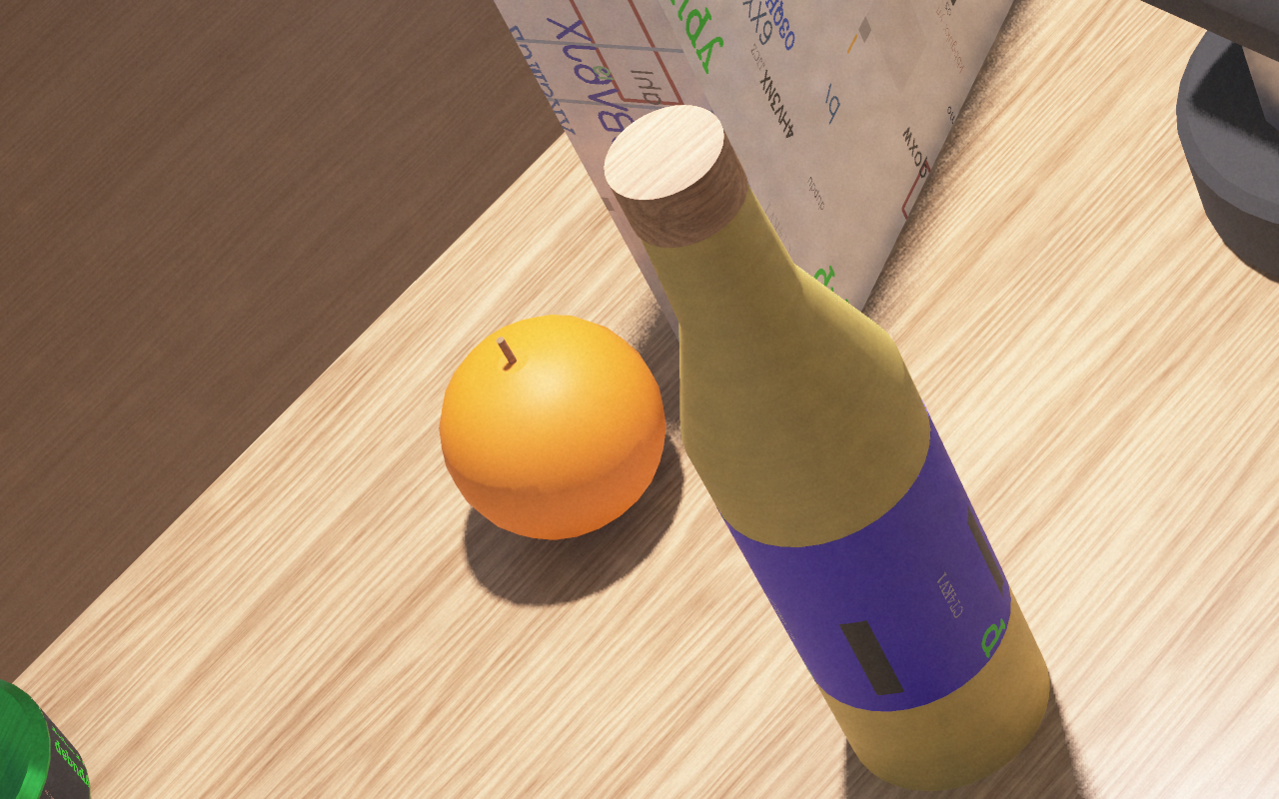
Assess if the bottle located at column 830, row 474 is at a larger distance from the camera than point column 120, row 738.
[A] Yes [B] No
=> [B]
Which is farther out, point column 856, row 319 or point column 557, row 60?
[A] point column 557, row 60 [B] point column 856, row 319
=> [A]
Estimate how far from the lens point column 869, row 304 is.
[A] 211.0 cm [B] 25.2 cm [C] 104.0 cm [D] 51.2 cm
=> [C]
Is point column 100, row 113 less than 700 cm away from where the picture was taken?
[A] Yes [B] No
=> [A]
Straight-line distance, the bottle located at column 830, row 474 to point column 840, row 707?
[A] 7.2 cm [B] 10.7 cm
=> [B]
